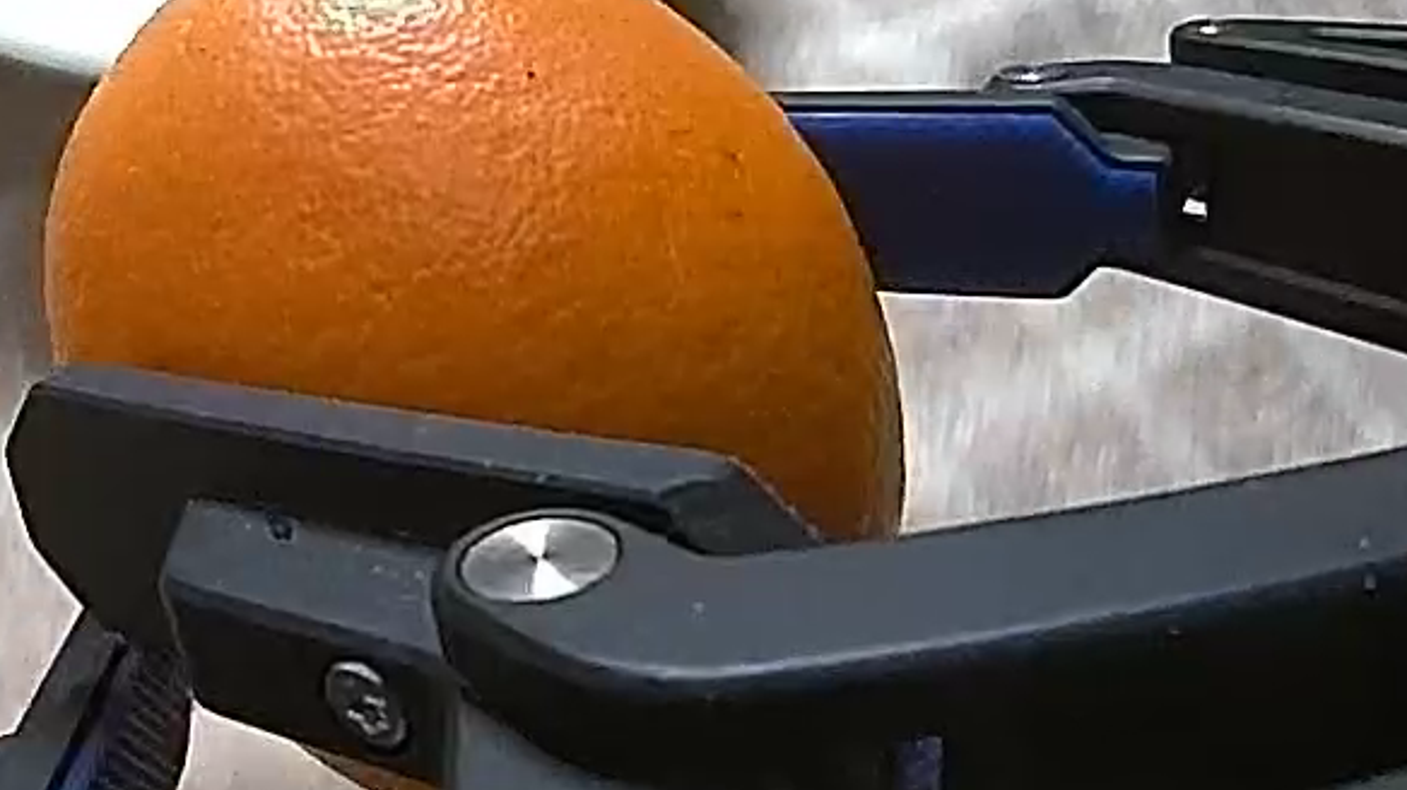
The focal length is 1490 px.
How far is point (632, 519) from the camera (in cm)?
6.6
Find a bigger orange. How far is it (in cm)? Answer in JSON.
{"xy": [410, 164], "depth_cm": 9.5}
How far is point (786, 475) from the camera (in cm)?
9.9
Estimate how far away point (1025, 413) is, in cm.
22.1
